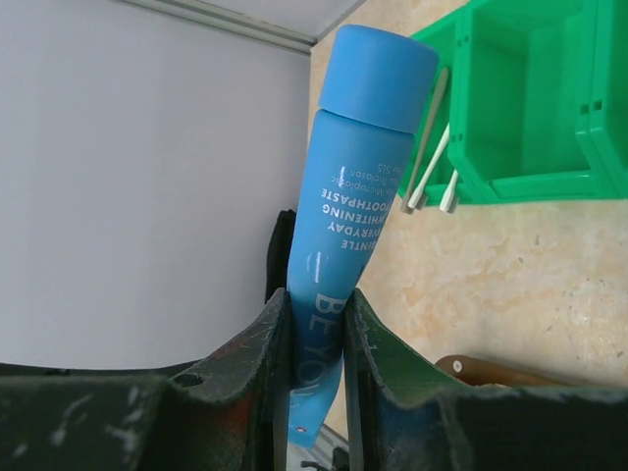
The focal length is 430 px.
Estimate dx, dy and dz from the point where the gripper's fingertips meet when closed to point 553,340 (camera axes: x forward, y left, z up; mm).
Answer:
(219, -212, -73)

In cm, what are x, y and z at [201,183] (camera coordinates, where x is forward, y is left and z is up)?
(79.2, 20.6, 9.7)

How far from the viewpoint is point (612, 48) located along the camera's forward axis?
0.864 feet

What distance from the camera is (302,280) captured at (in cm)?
11.9

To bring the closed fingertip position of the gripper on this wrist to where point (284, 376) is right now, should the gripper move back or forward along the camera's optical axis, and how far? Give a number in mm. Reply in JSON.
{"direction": "back", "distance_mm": 71}

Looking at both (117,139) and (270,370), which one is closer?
(270,370)

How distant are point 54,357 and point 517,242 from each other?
2.294ft

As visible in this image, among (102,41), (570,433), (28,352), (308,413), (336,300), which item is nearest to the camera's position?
(570,433)

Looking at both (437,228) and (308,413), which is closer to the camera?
(308,413)

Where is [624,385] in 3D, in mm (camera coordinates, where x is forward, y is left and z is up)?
(315, -241, -116)

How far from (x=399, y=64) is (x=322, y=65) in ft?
2.515

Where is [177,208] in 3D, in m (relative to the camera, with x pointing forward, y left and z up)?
(0.772, 0.244, 0.048)

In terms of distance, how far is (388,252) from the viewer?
59.1 centimetres

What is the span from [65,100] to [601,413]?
821 mm

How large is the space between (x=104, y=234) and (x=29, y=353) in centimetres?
21.4

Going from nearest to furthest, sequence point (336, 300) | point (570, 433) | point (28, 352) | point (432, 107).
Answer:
point (570, 433) → point (336, 300) → point (432, 107) → point (28, 352)

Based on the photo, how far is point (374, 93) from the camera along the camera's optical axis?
0.095 m

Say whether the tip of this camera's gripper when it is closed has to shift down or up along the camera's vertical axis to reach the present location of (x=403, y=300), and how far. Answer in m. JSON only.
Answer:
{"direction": "down", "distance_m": 0.065}

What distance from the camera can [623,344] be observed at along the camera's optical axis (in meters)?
0.316

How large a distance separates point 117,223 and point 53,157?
0.453 feet

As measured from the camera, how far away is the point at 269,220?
0.850 m

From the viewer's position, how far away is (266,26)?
32.60 inches

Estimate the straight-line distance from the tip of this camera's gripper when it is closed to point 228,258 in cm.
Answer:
68.4

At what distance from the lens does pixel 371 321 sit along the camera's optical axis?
0.356ft

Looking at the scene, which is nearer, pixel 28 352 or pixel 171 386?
pixel 171 386

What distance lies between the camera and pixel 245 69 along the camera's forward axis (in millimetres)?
831

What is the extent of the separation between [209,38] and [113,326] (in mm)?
545
